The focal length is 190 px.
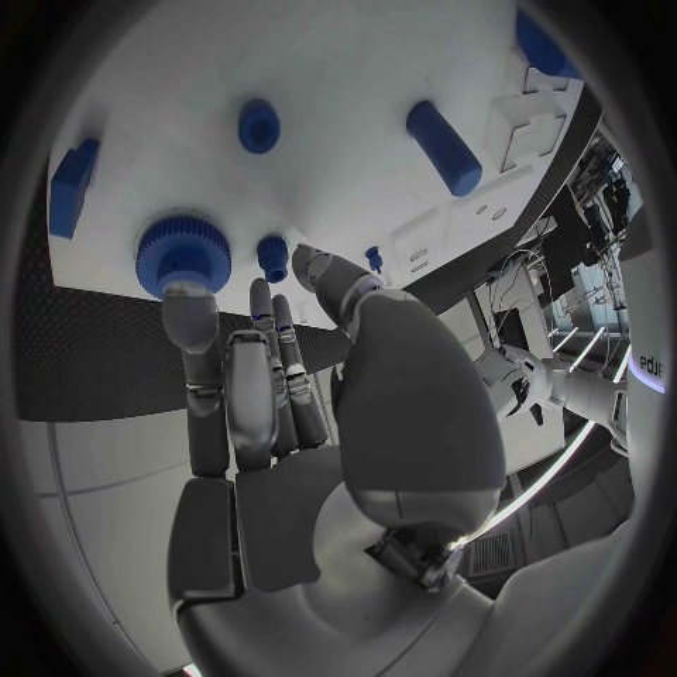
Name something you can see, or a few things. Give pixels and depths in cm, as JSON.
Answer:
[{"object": "small blue peg", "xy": [271, 254], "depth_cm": 11.8}, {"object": "gear", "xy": [184, 253], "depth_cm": 8.1}]

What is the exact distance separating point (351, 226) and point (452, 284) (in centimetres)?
48.5

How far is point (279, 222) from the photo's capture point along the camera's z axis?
0.373 feet

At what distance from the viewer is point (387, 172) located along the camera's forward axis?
0.10 meters

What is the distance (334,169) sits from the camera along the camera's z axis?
0.09 m

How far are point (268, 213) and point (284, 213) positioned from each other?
1.0 cm

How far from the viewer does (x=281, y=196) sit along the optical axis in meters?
0.10

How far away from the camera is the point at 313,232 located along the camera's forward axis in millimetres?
134

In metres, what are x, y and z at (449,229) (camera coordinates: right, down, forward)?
(0.133, -0.101, 0.182)

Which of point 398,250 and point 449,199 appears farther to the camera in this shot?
point 398,250

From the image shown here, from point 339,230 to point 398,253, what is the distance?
0.08 m

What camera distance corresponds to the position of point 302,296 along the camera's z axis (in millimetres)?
215

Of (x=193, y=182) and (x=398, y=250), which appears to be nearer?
(x=193, y=182)

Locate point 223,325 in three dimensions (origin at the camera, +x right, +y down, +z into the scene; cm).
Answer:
(-13.1, -1.3, 20.5)

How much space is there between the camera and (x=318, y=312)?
0.27 meters

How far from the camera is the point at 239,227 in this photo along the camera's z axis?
0.336 ft

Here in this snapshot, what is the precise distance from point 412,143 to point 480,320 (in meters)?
0.97
